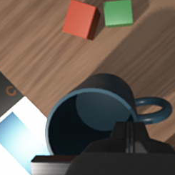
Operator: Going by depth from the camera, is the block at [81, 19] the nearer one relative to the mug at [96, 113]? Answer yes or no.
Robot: yes
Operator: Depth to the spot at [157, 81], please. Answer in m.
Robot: 0.204 m from the camera.
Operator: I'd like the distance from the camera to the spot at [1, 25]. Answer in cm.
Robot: About 23.4 cm.
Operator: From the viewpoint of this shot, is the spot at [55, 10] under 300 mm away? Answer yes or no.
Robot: yes
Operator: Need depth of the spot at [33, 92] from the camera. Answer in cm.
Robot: 24.6 cm.
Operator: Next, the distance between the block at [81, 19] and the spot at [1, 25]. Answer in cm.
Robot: Around 12.0 cm, point to point.
